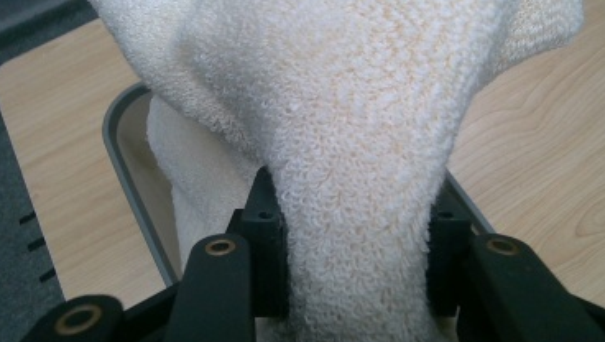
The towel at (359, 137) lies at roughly 71 millimeters from the camera.
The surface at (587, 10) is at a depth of 382 millimeters.
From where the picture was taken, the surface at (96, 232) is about 330 millimeters away.
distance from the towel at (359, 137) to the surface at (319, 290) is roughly 31 millimeters
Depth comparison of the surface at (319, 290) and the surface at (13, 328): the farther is the surface at (13, 328).
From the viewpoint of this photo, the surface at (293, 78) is 77 millimeters away.
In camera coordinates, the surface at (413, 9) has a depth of 73 millimeters.
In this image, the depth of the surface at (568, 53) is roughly 366 millimeters.
